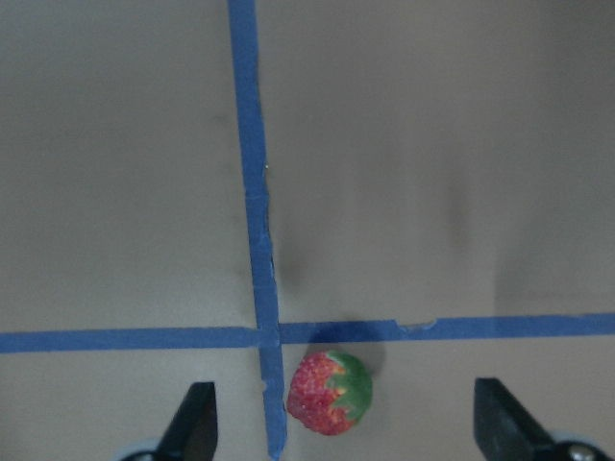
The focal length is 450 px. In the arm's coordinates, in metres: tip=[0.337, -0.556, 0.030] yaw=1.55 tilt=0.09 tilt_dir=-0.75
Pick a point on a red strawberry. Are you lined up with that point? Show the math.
Red strawberry: at (330, 396)
Spot straight below the gripper: (342, 383)
Error right in the picture ≈ -0.005 m
Error up in the picture ≈ -0.004 m
Picture right, in the arm's axes = (cos(yaw), sin(yaw)) = (cos(1.55), sin(1.55)) = (0.021, 1.000)
Picture up, in the arm's axes = (-sin(yaw), cos(yaw)) = (-1.000, 0.021)
Move = error right · picture right + error up · picture up = -0.005 · (0.021, 1.000) + (-0.004) · (-1.000, 0.021) = (0.004, -0.005) m
New position = tip + move = (0.337, -0.556) + (0.004, -0.005) = (0.341, -0.561) m
Distance to move = √(0.004² + (-0.005)²) = 0.006 m
Lined up (within 0.02 m)? 0.006 < 0.02, so yes
